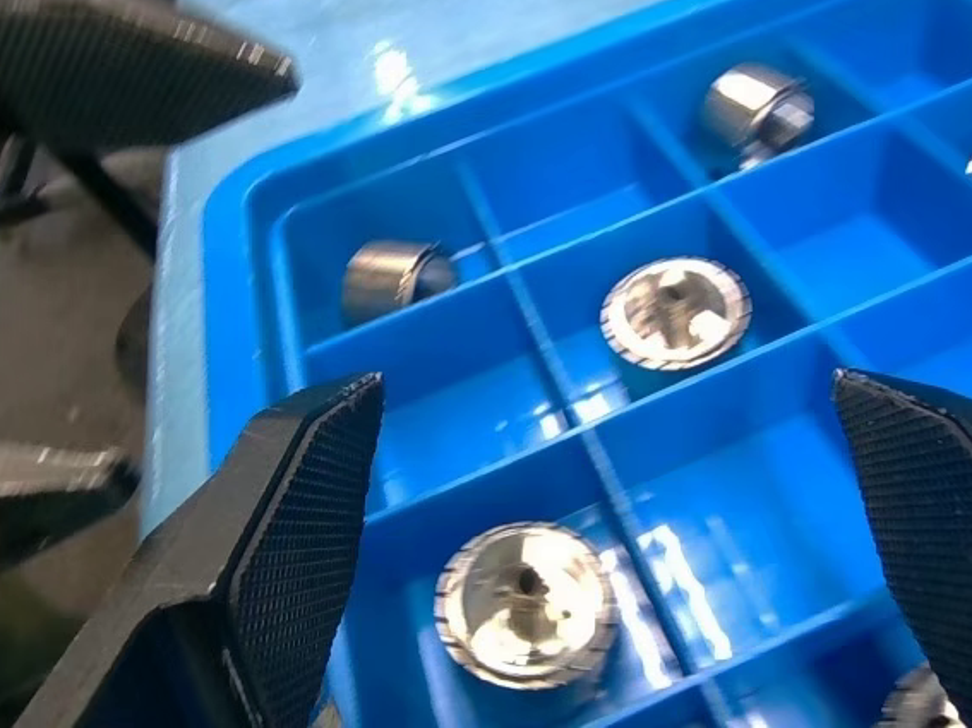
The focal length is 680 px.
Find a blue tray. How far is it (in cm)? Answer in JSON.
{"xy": [911, 235], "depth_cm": 19.1}
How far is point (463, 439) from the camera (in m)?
0.185
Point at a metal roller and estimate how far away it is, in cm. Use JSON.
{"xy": [393, 274], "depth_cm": 18.5}
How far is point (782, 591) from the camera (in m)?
0.150
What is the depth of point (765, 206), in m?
0.187
